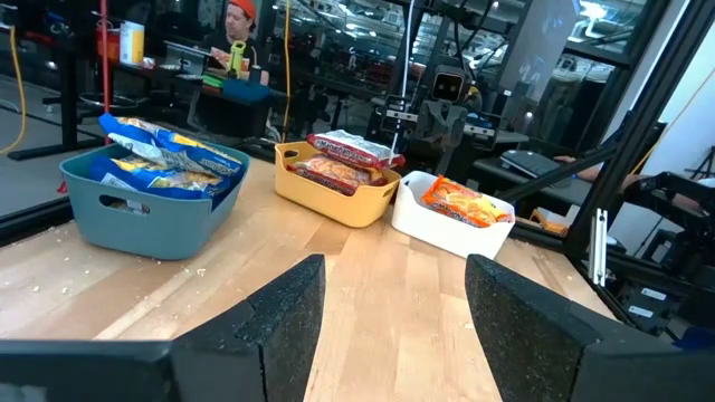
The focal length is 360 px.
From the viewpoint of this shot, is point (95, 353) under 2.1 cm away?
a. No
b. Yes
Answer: a
